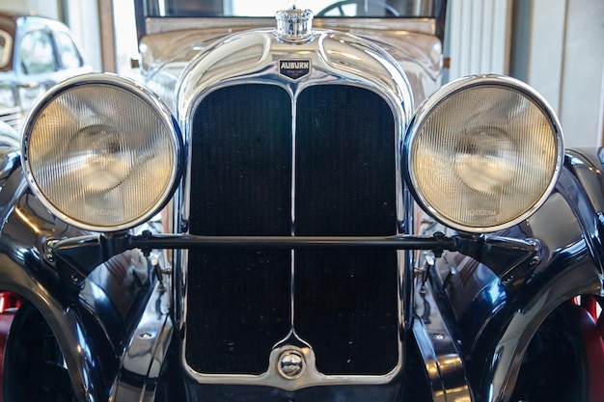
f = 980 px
What's the depth of the chrome radiator grille in this frame? Use feet. around 6.1 ft
What's the camera's distance to the radiator cap ornament at column 294, row 24? Use feet. around 6.1 ft
between the chrome grille surround and pixel column 398, row 12 which is further from camera pixel column 398, row 12
How far back from the lens is the headlight lens at column 482, row 153? Use feet. around 5.6 ft
Give me the range from the camera to pixel column 194, row 178. Use feet. around 6.0 ft
From the camera, how far is pixel column 338, row 191? Use feet. around 6.0 ft
Camera-to-pixel column 427, row 137 range? Use feet. around 5.5 ft
